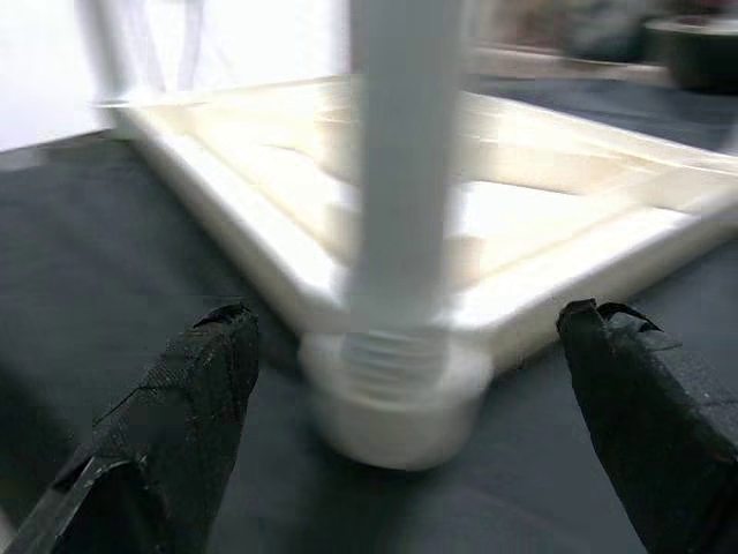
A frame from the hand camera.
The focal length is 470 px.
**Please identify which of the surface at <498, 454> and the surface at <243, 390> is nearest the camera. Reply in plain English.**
Weighing the surface at <498, 454> against the surface at <243, 390> for camera distance, the nearer is the surface at <243, 390>.

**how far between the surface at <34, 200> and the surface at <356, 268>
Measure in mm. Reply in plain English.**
Taking depth into account, the surface at <34, 200> and the surface at <356, 268> are 280 mm apart.

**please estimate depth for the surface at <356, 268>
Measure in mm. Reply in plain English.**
Judging by eye, the surface at <356, 268> is 117 mm from the camera.

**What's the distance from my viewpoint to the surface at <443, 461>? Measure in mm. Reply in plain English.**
From the viewpoint of this photo, the surface at <443, 461> is 135 mm away.

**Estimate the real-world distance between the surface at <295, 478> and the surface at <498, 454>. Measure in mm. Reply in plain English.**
Between the surface at <295, 478> and the surface at <498, 454>, the distance is 59 mm.

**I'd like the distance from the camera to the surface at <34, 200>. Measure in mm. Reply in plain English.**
From the lens, the surface at <34, 200> is about 294 mm away.

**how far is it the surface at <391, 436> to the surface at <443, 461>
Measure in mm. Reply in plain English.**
A straight line from the surface at <391, 436> to the surface at <443, 461> would be 17 mm long.

